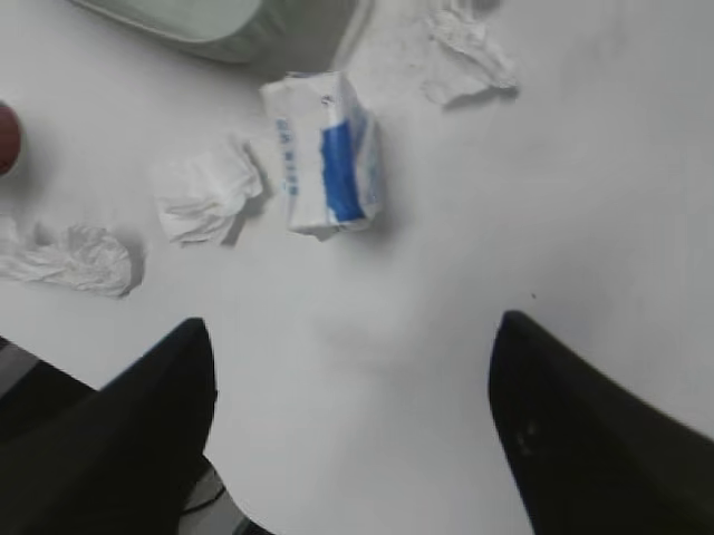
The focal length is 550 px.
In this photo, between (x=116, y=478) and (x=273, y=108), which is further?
(x=273, y=108)

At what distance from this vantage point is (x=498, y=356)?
11.5cm

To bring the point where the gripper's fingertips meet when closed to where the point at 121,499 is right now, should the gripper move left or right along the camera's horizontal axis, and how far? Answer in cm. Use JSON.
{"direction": "left", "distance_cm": 3.2}

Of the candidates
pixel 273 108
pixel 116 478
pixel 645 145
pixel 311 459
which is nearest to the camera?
pixel 116 478

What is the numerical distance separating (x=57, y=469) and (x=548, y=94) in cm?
31.0

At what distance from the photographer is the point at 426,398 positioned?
1.130 ft

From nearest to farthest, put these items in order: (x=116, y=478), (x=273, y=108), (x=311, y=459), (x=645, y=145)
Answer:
(x=116, y=478) < (x=273, y=108) < (x=645, y=145) < (x=311, y=459)

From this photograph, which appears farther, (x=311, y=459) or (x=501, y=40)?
(x=311, y=459)

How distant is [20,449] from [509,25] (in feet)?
1.031

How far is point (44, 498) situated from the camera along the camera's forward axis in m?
0.061

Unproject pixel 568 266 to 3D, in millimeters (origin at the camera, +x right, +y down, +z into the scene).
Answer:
(123, 12, 325)

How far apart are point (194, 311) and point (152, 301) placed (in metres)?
0.029

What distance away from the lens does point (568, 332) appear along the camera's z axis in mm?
329

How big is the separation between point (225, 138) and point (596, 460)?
0.285 metres

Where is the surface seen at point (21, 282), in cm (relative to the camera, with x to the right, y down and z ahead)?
(-22.7, 2.4, 37.2)

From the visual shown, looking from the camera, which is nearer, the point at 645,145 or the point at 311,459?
the point at 645,145

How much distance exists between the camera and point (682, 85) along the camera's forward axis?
1.007 feet

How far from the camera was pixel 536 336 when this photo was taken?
107 mm

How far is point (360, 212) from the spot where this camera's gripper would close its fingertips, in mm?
116

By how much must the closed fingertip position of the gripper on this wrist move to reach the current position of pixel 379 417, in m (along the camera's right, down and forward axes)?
(0.014, 0.083, 0.228)

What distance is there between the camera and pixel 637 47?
0.308 metres

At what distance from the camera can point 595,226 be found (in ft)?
1.052

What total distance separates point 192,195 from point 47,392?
41.6 cm

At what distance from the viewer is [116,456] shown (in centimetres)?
7.4

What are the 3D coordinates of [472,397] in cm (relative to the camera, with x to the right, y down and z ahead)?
(7.0, 9.3, 34.1)

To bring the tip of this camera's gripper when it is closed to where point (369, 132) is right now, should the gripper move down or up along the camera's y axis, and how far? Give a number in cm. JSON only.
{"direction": "up", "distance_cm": 8.7}
